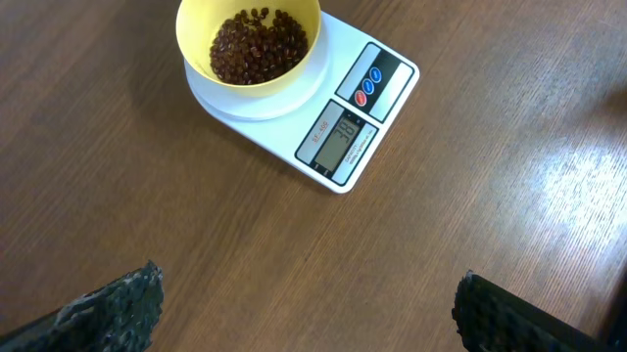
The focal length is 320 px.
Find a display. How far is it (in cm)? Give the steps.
Position in the image: (345, 132)
Opposite edges: (323, 166), (351, 122)
Apparent span = √((351 - 323)² + (166 - 122)²) = 52 px
Actual span ≈ 5.0 cm
Distance = focal length × actual span / apparent span = 320 × 5.0 / 52 = 30.8 cm
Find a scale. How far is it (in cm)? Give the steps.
Position in the image: (318, 123)
Opposite edges: (257, 143), (335, 19)
Apparent span = √((335 - 257)² + (143 - 19)²) = 146 px
Actual span ≈ 15.2 cm
Distance = focal length × actual span / apparent span = 320 × 15.2 / 146 = 33.3 cm
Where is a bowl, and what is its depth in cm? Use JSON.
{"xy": [203, 15], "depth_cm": 28.2}
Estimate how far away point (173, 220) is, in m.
0.313
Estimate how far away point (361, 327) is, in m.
0.286
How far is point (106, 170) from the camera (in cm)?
32.8
